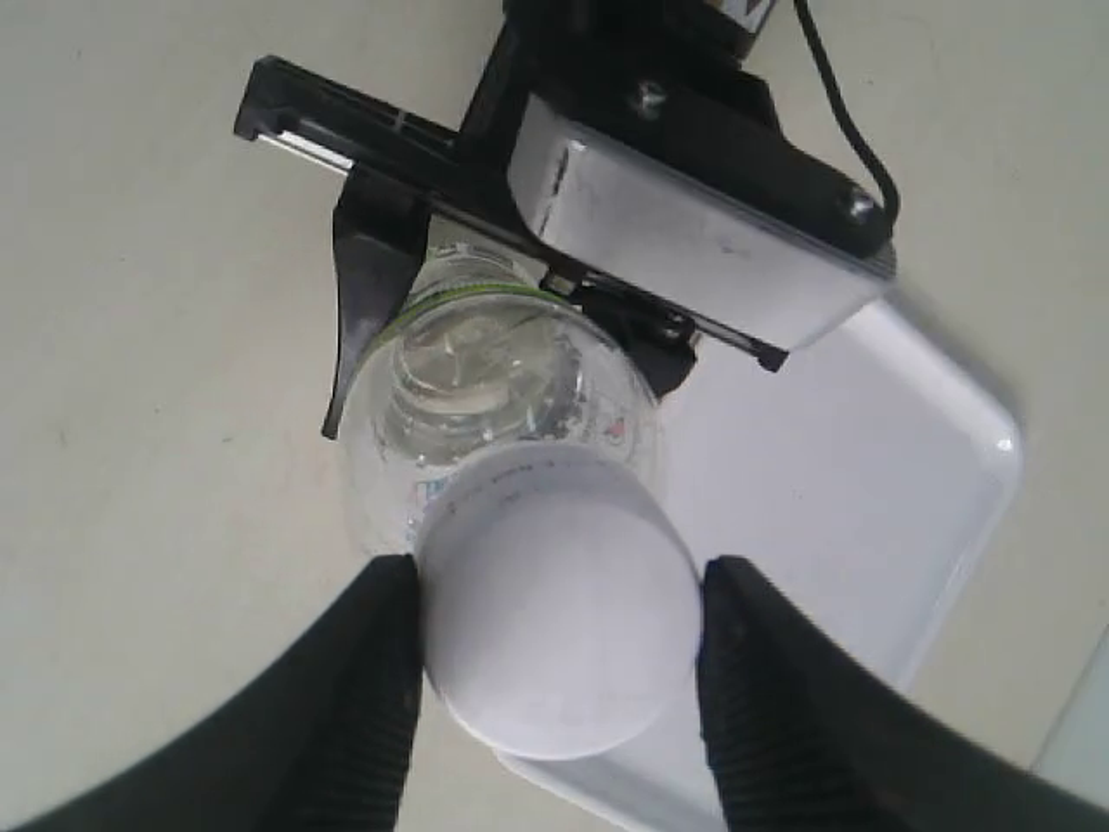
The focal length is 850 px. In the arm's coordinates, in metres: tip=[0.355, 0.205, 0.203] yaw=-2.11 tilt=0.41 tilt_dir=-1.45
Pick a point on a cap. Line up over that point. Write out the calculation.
Cap: at (555, 633)
Spot straight below the gripper: (356, 405)
Gap right in the picture ≈ -0.009 m (measured parallel to the ground, though from here the point appears right of the landing spot)
Gap up in the picture ≈ 0.007 m (measured parallel to the ground, though from here the point appears below the landing spot)
Picture right, in the arm's axes = (cos(yaw), sin(yaw)) = (cos(-2.11), sin(-2.11)) = (-0.513, -0.858)
Picture up, in the arm's axes = (-sin(yaw), cos(yaw)) = (0.858, -0.513)
Move = gap right × picture right + gap up × picture up = -0.009 × (-0.513, -0.858) + 0.007 × (0.858, -0.513) = (0.011, 0.004) m
New position = tip + move = (0.355, 0.205) + (0.011, 0.004) = (0.366, 0.209) m
Length of the move = √(0.011² + 0.004²) = 0.012 m
Lined up before the move (within 0.02 m)? 0.012 < 0.02, so yes
